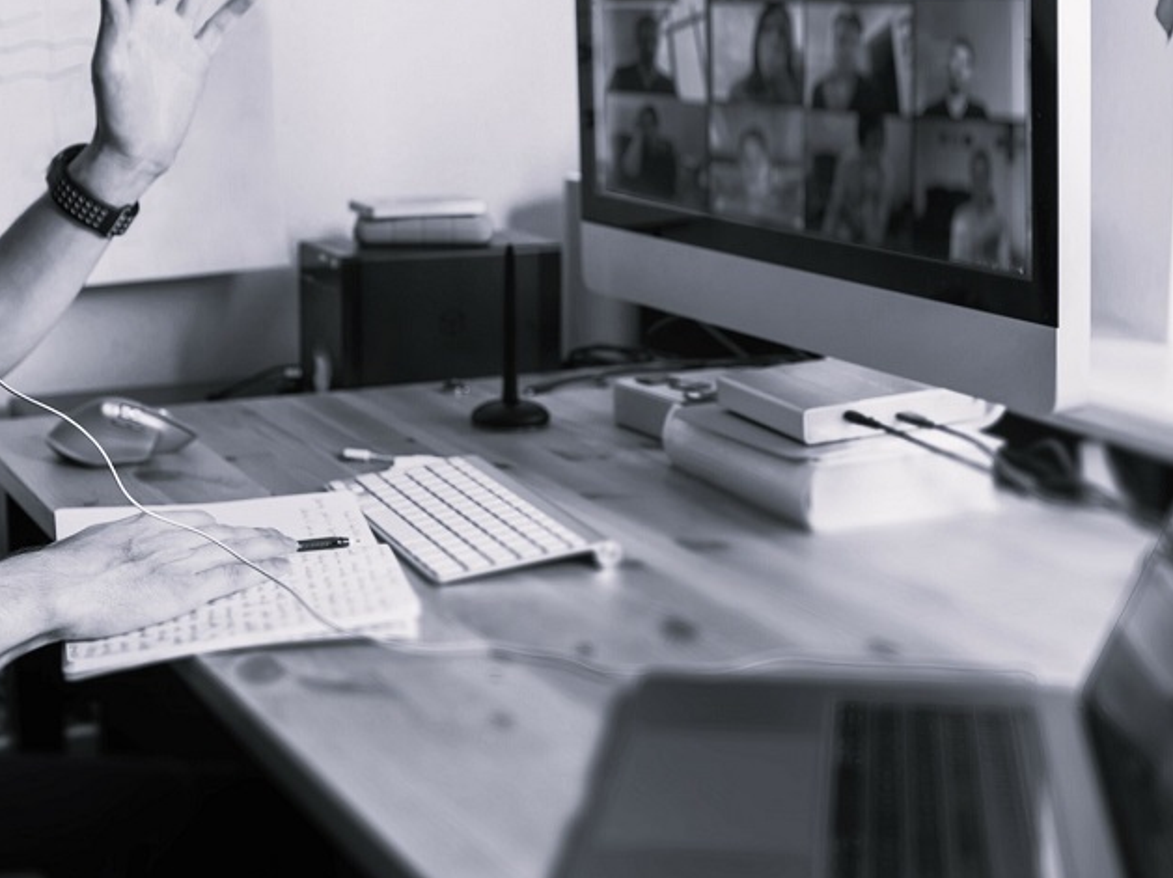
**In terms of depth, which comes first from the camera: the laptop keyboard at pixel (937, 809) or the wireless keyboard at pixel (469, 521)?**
The laptop keyboard

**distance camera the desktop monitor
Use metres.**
1.85 m

